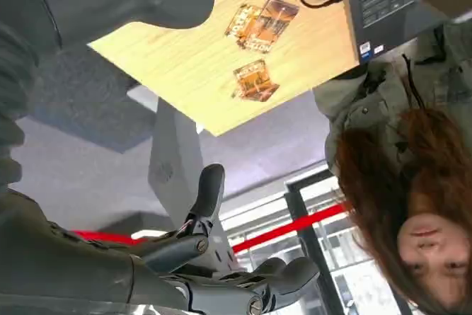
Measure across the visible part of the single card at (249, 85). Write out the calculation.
True span: about 6.5 cm
Endpoints: (236, 91), (269, 77)
Apparent span = sqrt((269 - 236)^2 + (91 - 77)^2) = 36 px
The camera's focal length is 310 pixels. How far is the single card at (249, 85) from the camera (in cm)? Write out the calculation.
Distance = focal length * true span / apparent span = 310 * 6.5 / 36 = 56.0 cm
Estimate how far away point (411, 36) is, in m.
0.536
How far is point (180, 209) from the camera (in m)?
1.302
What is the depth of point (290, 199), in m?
3.788
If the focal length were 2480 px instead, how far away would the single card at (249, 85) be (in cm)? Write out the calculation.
Distance = focal length * true span / apparent span = 2480 * 6.5 / 36 = 447.8 cm
